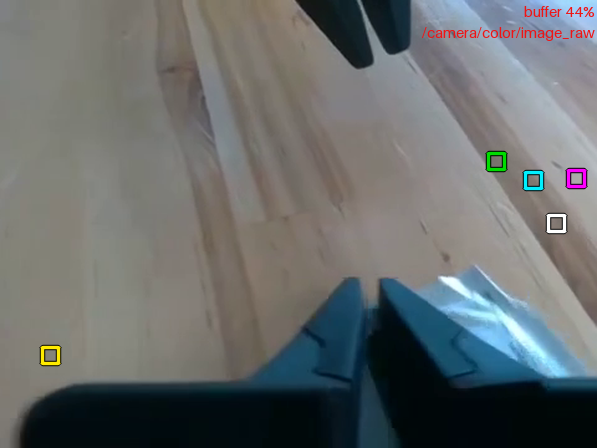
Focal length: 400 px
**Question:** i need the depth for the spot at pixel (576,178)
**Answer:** 134 millimeters

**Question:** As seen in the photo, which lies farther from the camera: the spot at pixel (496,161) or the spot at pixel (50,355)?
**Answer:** The spot at pixel (496,161)

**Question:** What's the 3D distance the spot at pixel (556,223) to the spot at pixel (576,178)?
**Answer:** 22 millimeters

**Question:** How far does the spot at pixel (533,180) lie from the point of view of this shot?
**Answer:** 134 millimeters

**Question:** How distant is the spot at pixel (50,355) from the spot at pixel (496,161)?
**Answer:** 151 millimeters

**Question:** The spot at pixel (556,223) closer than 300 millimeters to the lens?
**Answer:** Yes

